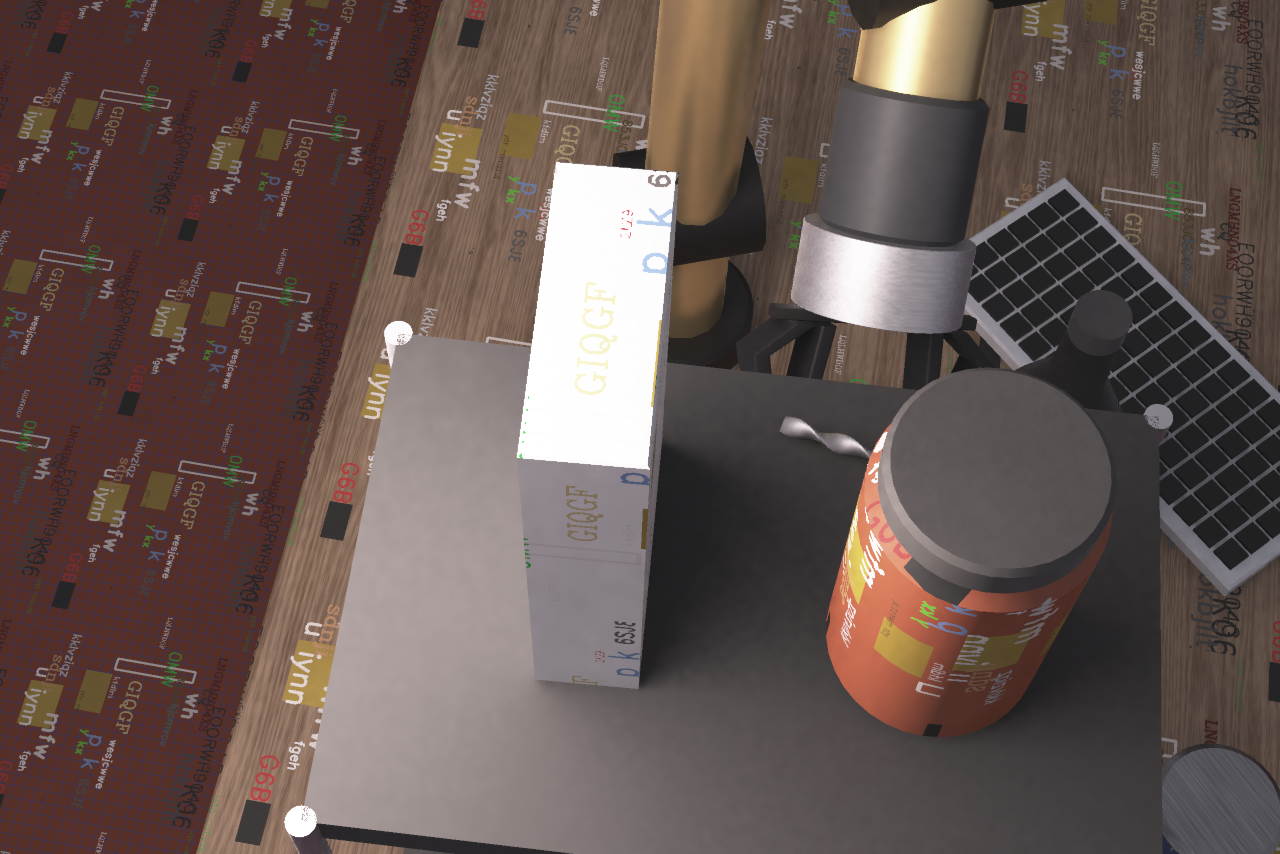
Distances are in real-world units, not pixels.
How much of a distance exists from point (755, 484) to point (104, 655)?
59.09 inches

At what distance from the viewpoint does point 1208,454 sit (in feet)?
4.263

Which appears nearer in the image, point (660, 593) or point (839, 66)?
point (660, 593)

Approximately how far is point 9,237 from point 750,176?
137.2 centimetres

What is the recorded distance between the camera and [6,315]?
88.50 inches

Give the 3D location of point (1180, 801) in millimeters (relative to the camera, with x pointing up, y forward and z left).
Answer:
(-208, 1093, -301)

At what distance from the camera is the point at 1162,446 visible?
1301 millimetres

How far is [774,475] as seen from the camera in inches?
27.73

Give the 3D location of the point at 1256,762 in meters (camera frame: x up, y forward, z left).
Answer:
(-0.189, 1.107, -0.347)

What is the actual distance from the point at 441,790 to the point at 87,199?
5.962ft

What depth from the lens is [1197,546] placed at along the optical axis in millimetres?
1271

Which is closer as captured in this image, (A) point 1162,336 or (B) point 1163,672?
(B) point 1163,672

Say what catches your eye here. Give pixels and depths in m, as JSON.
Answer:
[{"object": "keyboard", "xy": [1149, 368], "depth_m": 1.329}]

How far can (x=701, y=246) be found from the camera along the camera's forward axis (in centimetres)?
119.9

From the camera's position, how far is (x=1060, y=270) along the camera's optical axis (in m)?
1.364

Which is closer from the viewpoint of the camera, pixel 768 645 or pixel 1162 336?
pixel 768 645

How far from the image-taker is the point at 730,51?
3.305 feet

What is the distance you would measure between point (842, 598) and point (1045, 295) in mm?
771
